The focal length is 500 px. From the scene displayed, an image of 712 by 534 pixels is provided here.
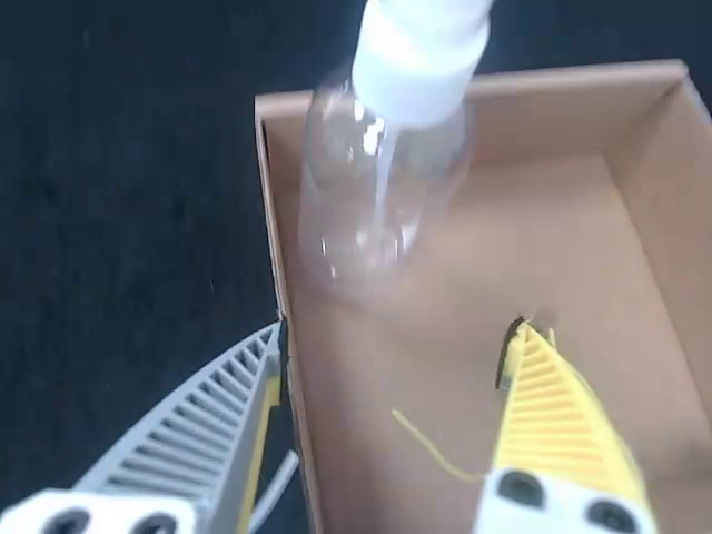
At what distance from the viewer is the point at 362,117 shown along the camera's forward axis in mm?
119

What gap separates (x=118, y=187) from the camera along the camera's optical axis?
0.217 meters

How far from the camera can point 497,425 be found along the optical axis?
0.630ft

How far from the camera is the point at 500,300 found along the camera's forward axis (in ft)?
0.687

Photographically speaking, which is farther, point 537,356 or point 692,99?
point 692,99

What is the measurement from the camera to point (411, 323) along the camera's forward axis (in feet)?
0.669

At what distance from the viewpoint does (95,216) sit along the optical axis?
8.28 inches

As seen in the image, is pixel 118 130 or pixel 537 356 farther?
pixel 118 130

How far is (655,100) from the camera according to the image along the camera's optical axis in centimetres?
19.5

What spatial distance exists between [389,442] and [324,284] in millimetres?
65

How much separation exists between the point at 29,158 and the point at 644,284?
0.269m

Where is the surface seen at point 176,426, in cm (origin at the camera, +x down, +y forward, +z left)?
(3.0, 9.1, 3.0)

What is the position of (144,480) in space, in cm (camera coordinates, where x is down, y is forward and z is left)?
(3.4, 8.0, 3.1)

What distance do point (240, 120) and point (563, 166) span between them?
0.150m

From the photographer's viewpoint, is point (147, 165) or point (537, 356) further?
point (147, 165)

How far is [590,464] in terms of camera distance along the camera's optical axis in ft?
0.276

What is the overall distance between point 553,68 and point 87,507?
0.891ft
